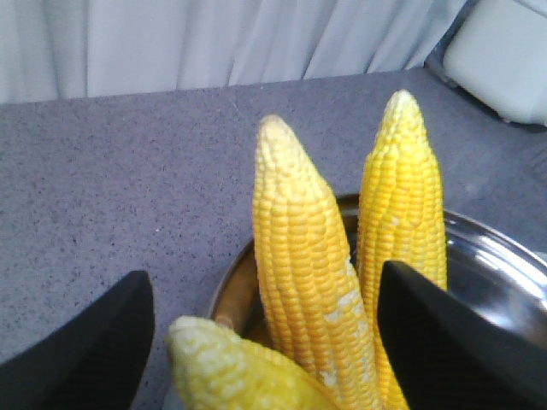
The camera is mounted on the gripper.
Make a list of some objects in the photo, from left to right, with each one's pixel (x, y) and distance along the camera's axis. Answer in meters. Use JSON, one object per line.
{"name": "yellow corn cob", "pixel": [214, 368], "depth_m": 0.102}
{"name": "yellow corn cob", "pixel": [308, 284], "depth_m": 0.182}
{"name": "yellow corn cob", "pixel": [401, 215], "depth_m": 0.222}
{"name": "white plastic container", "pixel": [498, 55], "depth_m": 0.658}
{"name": "dark metal bowl", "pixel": [502, 281], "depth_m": 0.271}

